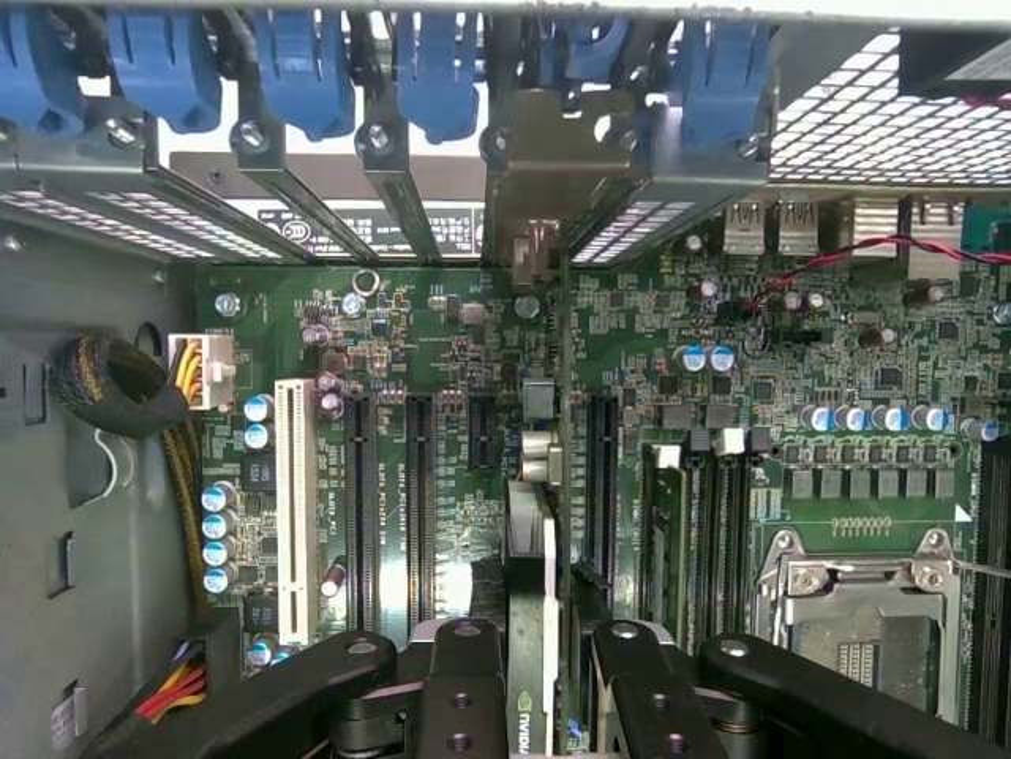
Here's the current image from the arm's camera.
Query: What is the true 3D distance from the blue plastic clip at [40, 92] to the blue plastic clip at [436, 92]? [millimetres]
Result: 56 millimeters
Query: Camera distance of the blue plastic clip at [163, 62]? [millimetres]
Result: 85 millimeters
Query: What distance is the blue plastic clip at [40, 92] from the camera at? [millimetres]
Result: 87 millimeters
